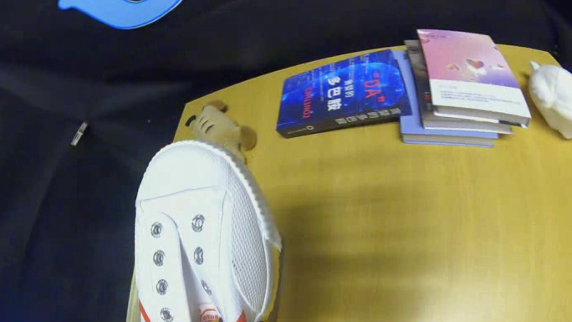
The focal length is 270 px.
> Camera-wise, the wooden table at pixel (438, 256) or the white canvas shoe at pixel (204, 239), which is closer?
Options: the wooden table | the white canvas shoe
the white canvas shoe
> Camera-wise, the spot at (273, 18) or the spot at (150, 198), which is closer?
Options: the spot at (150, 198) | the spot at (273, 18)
the spot at (150, 198)
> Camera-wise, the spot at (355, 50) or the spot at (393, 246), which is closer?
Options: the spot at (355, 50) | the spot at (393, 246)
the spot at (393, 246)
